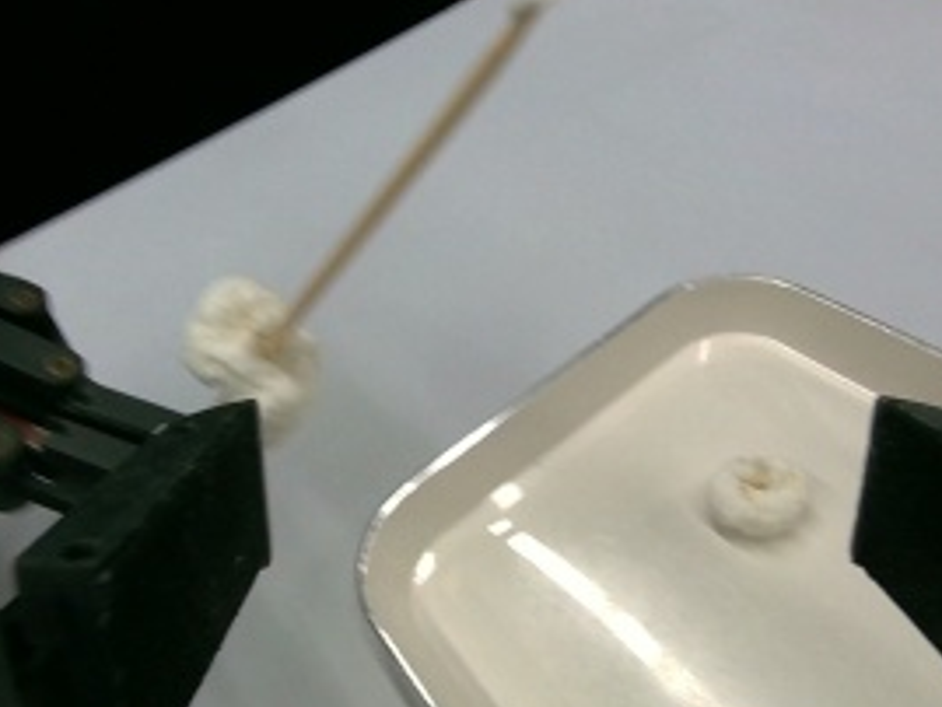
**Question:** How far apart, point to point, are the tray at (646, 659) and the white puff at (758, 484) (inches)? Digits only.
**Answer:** 2.0

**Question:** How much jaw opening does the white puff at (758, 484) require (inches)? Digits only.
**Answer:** 0.9

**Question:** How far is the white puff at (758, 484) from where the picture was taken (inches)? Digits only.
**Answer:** 7.3

